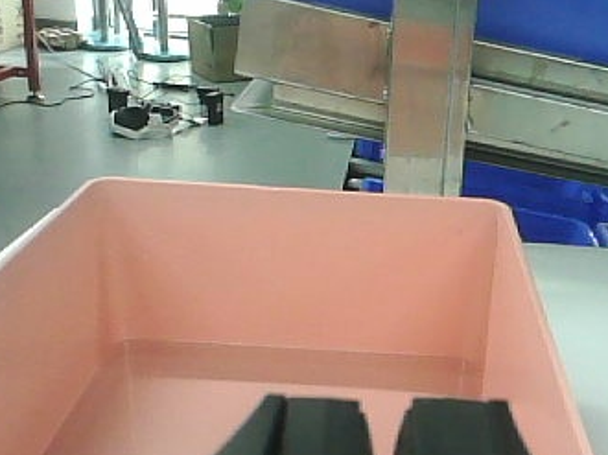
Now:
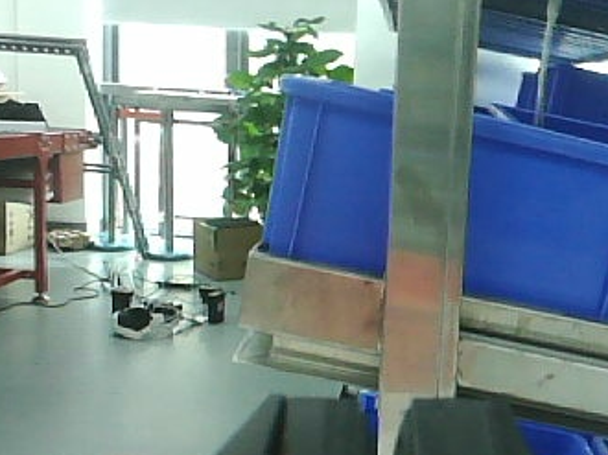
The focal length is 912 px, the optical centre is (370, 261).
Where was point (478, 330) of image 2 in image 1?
[490, 77]
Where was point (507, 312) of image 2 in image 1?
[522, 57]
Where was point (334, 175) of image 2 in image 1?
out of view
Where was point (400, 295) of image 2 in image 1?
[408, 38]
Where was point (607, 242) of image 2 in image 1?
out of view
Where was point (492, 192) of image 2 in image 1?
out of view
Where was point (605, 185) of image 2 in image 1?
out of view
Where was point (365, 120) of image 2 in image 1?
out of view
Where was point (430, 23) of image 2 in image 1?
out of view
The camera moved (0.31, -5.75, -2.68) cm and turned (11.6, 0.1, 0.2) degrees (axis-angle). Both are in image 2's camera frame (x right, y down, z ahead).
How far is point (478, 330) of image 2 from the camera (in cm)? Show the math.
Same point in image 1: (490, 77)
Lens distortion: small
Without the rotation = (490, 77) rotated by (-11.6, -0.1, -0.2) degrees = (486, 264)
Parallax in y = 264 - 330 = -66 px
Pixels from centre = 264 - 261 = 3 px
Depth = (focal length * move down - pixels from centre * move ahead) / parallax = (912 * (-5.75) - 3 * (-2.68)) / (-66) = (-5244 - (-8.04)) / (-66) = -5235.96 / (-66) = 79.3 cm
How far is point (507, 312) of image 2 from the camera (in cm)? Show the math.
Same point in image 1: (522, 57)
Lens distortion: small
Without the rotation = (522, 57) rotated by (-11.6, -0.1, -0.2) degrees = (516, 244)
Parallax in y = 244 - 312 = -68 px
Pixels from centre = 244 - 261 = -17 px
Depth = (focal length * move down - pixels from centre * move ahead) / parallax = (912 * (-5.75) - (-17) * (-2.68)) / (-68) = (-5244 - 45.56) / (-68) = -5289.56 / (-68) = 77.8 cm
